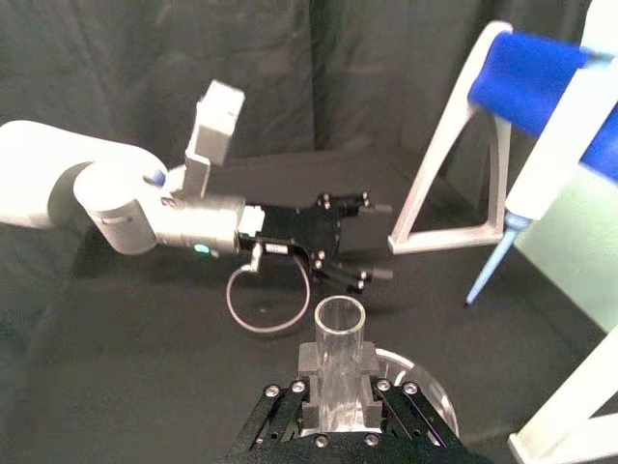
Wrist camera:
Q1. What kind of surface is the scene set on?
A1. It is set on a dark, matte surface with dark fabric hanging behind it.

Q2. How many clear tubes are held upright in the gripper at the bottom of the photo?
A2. One

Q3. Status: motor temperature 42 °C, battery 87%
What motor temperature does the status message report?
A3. 42 °C

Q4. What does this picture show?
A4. A gripper holds a clear tube in the foreground, with a white and silver robot arm on the left and a white and blue stand holding a pipette-like tool on the right.

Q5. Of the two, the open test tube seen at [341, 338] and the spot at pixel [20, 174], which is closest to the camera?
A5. open test tube seen at [341, 338]

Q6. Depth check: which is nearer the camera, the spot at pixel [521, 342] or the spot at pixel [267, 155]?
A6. spot at pixel [521, 342]

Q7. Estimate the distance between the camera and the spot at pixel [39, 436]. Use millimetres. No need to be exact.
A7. 321

